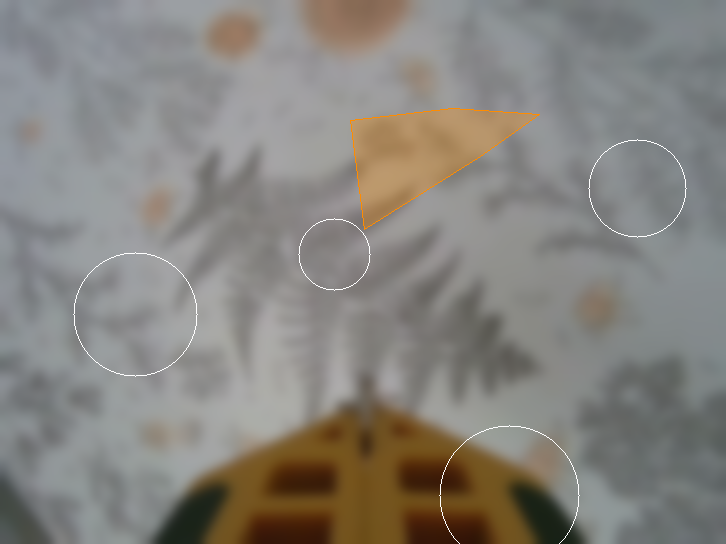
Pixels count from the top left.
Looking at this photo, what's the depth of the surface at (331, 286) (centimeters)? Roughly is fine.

Roughly 18 centimeters.

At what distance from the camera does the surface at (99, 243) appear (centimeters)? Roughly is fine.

Roughly 20 centimeters.

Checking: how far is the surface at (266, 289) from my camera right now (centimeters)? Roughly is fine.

Roughly 18 centimeters.

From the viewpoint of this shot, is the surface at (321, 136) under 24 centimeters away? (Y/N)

Y.

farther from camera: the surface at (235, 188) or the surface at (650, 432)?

The surface at (235, 188).

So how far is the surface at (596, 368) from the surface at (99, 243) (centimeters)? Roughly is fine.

Roughly 21 centimeters.

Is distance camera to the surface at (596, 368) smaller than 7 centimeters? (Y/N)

N.

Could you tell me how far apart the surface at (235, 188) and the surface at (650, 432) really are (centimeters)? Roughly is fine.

Roughly 18 centimeters.

